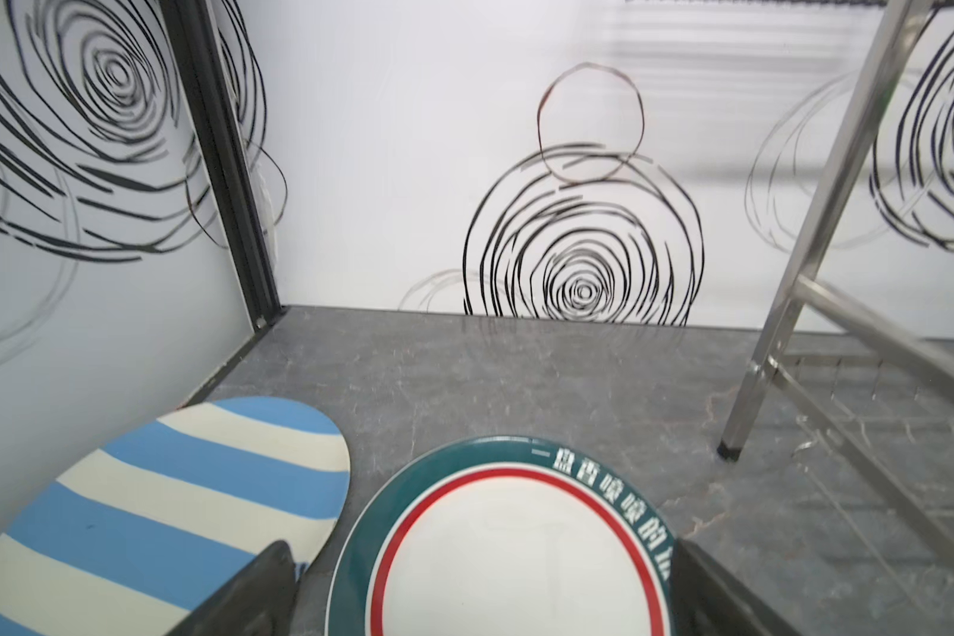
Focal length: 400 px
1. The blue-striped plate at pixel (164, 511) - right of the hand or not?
no
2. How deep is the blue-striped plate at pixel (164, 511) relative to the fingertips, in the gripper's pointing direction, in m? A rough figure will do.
I'd say 0.13 m.
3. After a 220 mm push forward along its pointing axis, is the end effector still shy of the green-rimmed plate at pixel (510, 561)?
no
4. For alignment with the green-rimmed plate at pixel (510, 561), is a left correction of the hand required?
no
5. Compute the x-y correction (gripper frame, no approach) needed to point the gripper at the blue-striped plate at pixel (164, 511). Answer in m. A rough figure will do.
To line the gripper up with the blue-striped plate at pixel (164, 511) in its own frame, it should move 0.21 m left and 0.13 m down.
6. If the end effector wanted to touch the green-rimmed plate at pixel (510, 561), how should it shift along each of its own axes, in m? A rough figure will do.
Go 0.02 m right, 0.14 m down and 0.10 m forward.
